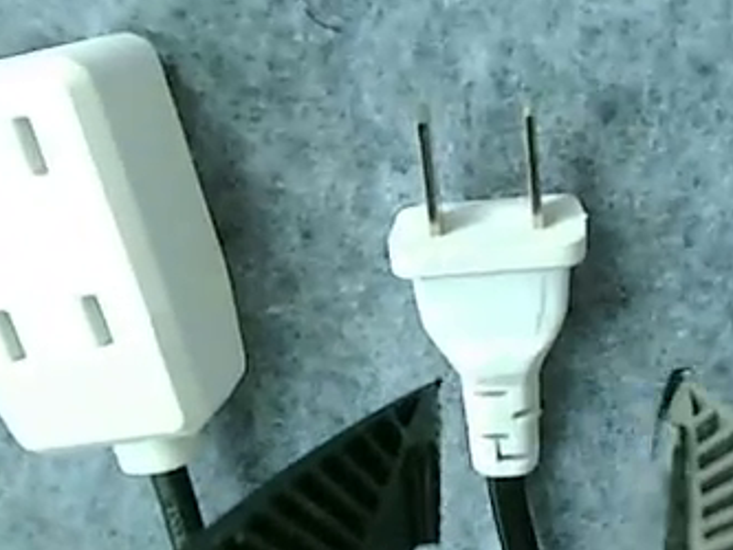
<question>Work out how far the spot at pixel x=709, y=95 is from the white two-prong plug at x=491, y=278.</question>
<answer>3.5 cm</answer>
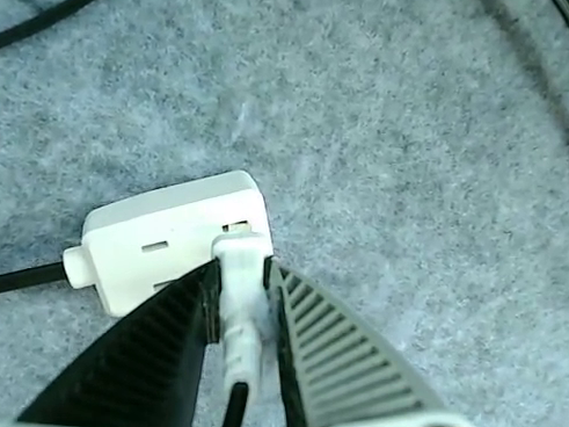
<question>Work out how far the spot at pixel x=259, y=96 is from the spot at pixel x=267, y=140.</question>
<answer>1.0 cm</answer>
